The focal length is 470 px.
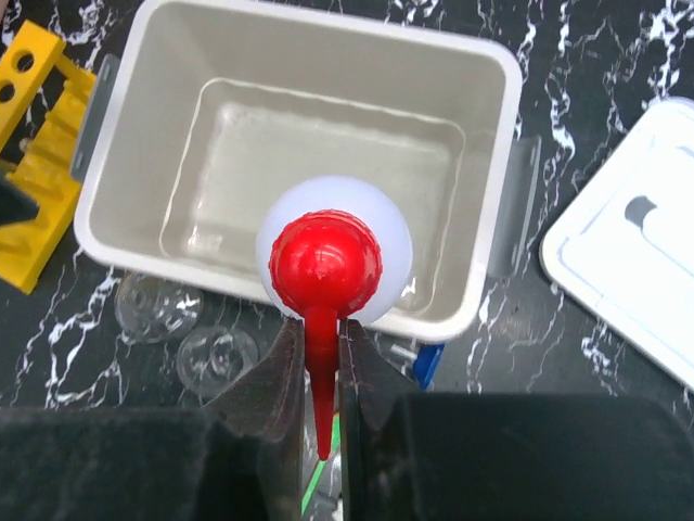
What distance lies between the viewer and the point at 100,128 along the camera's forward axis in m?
0.360

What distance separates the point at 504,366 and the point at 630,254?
0.160 meters

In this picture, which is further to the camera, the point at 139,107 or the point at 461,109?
the point at 461,109

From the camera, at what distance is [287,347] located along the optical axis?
111 millimetres

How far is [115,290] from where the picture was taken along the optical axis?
47.1cm

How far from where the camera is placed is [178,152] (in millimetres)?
430

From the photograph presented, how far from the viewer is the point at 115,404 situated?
0.455 meters

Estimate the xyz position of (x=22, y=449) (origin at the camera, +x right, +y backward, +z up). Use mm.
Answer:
(-22, -31, -13)

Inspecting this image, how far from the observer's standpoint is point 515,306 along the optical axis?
1.486 ft

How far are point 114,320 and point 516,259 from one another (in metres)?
0.384

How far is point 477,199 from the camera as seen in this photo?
33.5cm

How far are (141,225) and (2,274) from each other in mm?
191

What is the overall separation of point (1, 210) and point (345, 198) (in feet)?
0.718

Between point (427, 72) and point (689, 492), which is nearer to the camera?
point (689, 492)

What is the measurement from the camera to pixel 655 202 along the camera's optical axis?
0.455 m

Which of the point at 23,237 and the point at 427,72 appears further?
the point at 23,237

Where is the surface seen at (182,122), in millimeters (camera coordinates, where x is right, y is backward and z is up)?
(-151, -428, 127)

